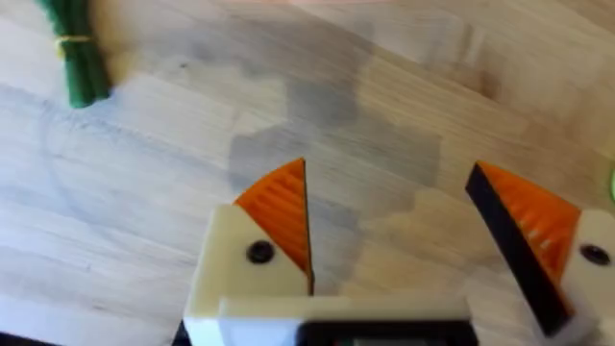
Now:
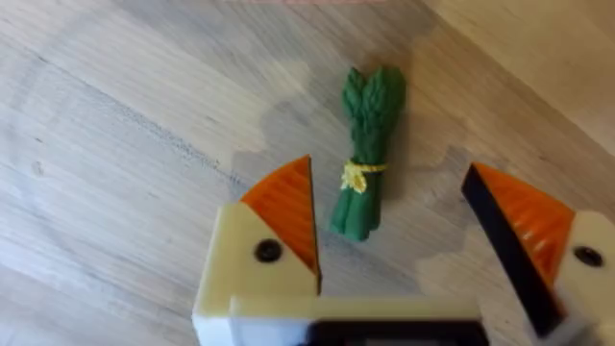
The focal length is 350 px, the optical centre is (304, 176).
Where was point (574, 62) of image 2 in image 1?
out of view
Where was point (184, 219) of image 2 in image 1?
out of view
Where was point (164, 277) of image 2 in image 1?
out of view
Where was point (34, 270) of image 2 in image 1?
out of view
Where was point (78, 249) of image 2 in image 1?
out of view
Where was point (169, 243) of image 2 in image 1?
out of view
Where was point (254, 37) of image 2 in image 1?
out of view
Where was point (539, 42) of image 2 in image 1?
out of view
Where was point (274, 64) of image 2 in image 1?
out of view
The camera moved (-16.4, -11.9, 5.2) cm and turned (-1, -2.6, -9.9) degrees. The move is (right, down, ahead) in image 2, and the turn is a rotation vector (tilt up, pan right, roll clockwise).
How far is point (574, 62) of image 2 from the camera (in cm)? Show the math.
Match in image 1: out of view, so can't triangulate
Depth ≈ 20.9 cm
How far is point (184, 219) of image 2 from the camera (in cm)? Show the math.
Match in image 1: out of view, so can't triangulate
Depth ≈ 22.3 cm
